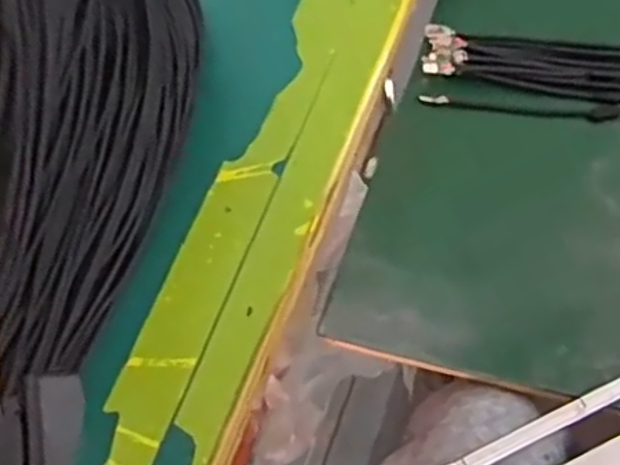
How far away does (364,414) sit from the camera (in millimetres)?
1303

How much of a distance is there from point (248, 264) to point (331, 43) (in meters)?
0.209

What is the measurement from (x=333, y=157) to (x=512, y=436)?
0.814 feet

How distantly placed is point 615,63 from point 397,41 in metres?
0.173

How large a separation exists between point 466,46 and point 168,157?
24.6cm

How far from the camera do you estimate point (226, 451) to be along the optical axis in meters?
0.496

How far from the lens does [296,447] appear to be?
0.912 meters

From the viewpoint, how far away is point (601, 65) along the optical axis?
0.615 meters

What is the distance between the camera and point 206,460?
1.630 feet

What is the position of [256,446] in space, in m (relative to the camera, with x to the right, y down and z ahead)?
(-0.056, 0.238, 0.883)

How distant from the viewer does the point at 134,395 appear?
52.7 cm

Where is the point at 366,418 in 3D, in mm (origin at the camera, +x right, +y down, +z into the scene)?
(97, 311, 1303)

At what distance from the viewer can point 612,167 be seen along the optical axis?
1.869 ft

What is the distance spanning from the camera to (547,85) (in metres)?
0.613

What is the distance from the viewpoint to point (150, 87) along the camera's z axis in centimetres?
58.3

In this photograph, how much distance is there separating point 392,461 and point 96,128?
29.3cm

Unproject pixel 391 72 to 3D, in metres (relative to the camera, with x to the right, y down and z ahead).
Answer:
(0.067, -0.125, 0.642)
